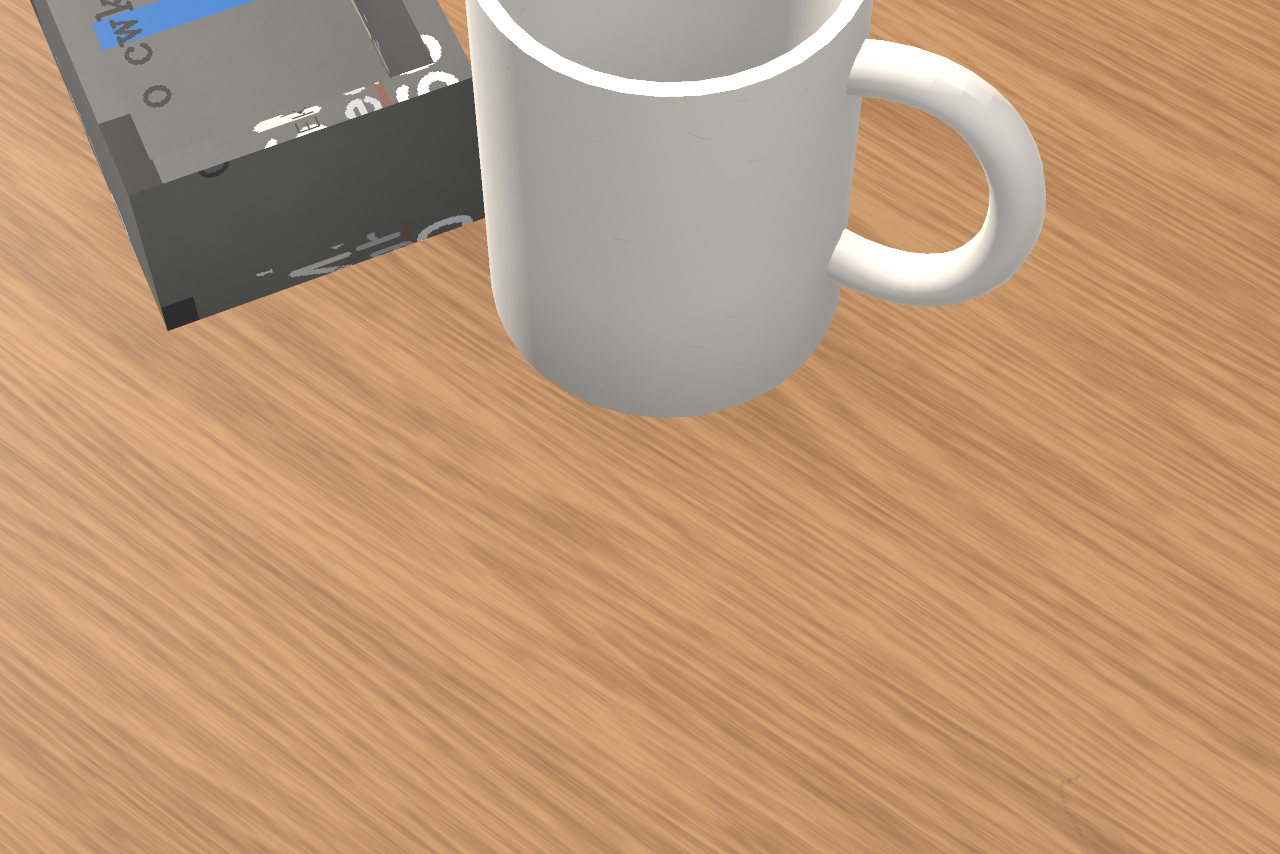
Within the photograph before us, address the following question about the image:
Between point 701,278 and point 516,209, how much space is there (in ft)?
0.117

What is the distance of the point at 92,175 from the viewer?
52.8 cm

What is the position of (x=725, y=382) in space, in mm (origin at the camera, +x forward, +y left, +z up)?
(490, -16, 9)

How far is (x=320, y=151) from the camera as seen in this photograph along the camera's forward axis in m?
0.483

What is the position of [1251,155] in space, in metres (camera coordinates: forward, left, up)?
(0.530, -0.127, 0.056)

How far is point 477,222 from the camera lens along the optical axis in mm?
522

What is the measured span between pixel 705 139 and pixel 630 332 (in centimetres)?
6.0

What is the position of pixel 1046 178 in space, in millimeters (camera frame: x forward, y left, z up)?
(527, -84, 51)

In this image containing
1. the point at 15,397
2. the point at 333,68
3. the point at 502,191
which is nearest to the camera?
the point at 502,191

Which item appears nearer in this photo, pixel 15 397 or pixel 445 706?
pixel 445 706

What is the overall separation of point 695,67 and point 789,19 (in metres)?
0.032

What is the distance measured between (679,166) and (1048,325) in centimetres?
11.2

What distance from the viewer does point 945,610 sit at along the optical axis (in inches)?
18.72

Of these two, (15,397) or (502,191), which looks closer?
(502,191)

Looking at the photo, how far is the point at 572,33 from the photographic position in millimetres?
494

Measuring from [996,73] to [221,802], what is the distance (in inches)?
8.79

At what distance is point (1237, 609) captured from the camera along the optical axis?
47.6 centimetres

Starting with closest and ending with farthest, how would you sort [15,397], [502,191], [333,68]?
[502,191], [15,397], [333,68]

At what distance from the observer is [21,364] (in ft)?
1.654

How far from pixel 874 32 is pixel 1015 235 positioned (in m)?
0.108

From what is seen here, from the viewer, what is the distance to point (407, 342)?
0.507m

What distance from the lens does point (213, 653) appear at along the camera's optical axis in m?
0.471
